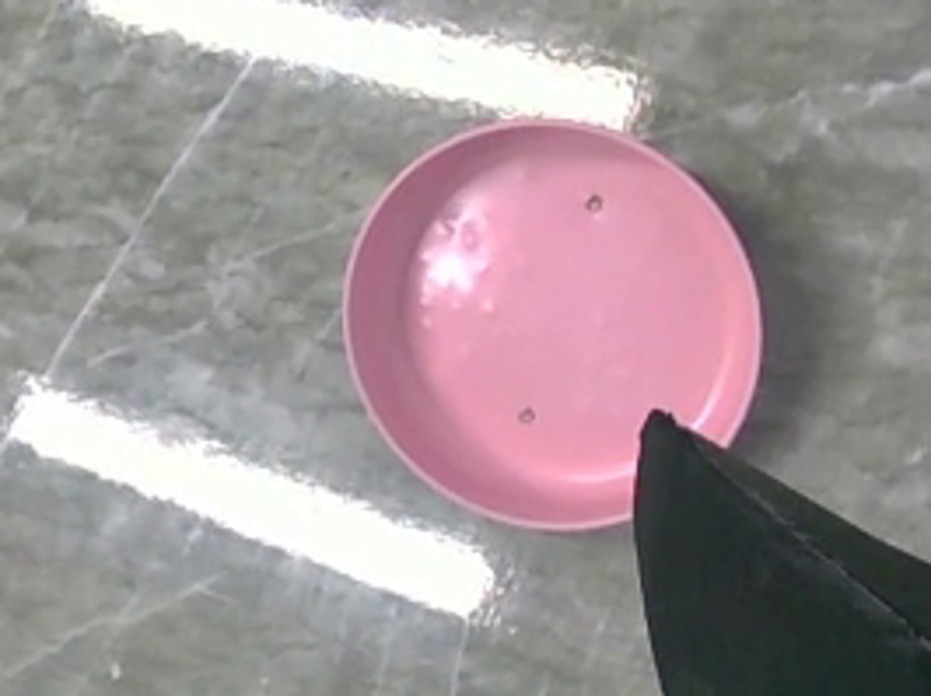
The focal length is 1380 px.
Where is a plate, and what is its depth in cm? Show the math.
Pixel: (547, 295)
Opposite edges: (390, 442), (708, 196)
Span in pixels = sqrt((708 - 390)^2 + (442 - 196)^2) = 402 px
True span: about 11.0 cm
Depth = focal length * true span / span in pixels = 1380 * 11.0 / 402 = 37.8 cm
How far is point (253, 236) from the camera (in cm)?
43.9
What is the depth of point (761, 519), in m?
0.11
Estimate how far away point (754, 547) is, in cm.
11.0
